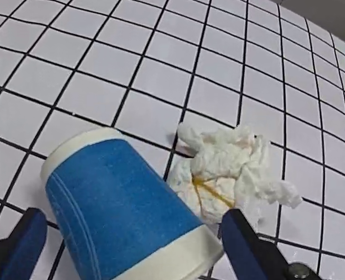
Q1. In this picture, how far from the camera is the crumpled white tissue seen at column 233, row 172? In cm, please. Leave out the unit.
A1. 17.4

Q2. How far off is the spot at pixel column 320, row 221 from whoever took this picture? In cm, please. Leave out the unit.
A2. 21.0

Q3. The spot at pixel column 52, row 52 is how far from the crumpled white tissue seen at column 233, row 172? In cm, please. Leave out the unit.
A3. 16.9

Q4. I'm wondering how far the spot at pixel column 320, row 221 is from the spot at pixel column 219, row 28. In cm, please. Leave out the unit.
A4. 21.2

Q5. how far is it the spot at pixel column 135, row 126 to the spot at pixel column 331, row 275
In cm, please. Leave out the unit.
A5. 20.0

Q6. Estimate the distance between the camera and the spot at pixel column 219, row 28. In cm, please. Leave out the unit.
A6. 28.5

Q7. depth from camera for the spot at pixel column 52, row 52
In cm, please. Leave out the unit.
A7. 21.5

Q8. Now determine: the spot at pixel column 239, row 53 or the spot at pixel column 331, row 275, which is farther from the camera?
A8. spot at pixel column 239, row 53

